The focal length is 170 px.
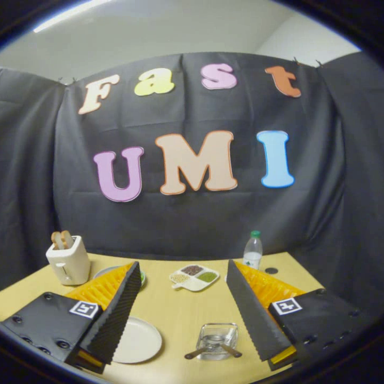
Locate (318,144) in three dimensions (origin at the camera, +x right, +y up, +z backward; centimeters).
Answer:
(59.3, 26.2, -63.1)

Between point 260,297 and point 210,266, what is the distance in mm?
689

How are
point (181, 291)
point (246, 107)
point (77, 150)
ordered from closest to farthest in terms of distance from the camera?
point (181, 291) < point (246, 107) < point (77, 150)

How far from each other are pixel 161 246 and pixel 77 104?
105.0 centimetres

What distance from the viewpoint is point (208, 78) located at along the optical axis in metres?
0.640

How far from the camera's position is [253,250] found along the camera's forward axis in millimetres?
510

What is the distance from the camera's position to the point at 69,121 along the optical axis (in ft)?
2.520

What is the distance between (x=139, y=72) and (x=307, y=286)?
1.310m

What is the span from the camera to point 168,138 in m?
0.700

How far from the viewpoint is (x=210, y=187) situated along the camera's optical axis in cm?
71.2

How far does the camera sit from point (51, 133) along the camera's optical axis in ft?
2.553

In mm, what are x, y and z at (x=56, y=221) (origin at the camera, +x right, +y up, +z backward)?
(-863, -207, -853)

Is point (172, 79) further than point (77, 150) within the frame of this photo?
No

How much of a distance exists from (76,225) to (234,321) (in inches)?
37.11

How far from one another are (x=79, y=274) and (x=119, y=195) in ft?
1.467

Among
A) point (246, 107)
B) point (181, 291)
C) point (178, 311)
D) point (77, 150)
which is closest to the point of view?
point (178, 311)

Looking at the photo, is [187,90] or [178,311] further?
[187,90]

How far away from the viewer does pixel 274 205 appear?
0.704 m

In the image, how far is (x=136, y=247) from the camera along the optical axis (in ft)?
2.626

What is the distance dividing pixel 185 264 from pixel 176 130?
67.7cm

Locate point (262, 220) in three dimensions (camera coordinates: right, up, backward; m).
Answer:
(0.315, -0.141, -0.717)

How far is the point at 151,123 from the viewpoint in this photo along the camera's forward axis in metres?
0.699

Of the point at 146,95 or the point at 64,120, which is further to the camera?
the point at 64,120
